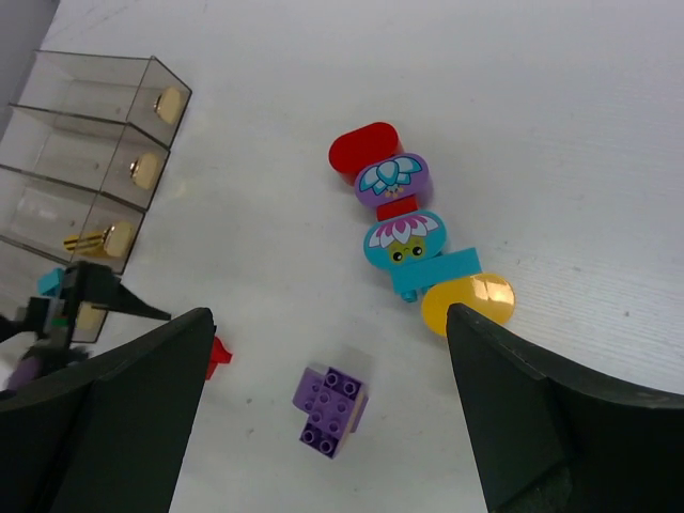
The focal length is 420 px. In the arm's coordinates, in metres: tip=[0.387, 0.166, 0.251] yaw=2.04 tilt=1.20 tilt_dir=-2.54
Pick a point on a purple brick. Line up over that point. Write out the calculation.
Purple brick: at (312, 379)
Going straight down, the gripper lands at: (426, 357)
Offset right in the picture ≈ -0.097 m
Offset up in the picture ≈ -0.016 m
Picture right, in the arm's axes = (cos(yaw), sin(yaw)) = (cos(2.04), sin(2.04)) = (-0.452, 0.892)
Picture up, in the arm's axes = (-sin(yaw), cos(yaw)) = (-0.892, -0.452)
Move = offset right × picture right + offset up × picture up = -0.097 × (-0.452, 0.892) + (-0.016) × (-0.892, -0.452) = (0.058, -0.079) m
Goal = tip + move = (0.387, 0.166) + (0.058, -0.079) = (0.445, 0.087) m
Length of the move = √(0.058² + (-0.079)²) = 0.098 m
Lined up to begin with (within 0.02 m)? 0.098 ≥ 0.02, so no
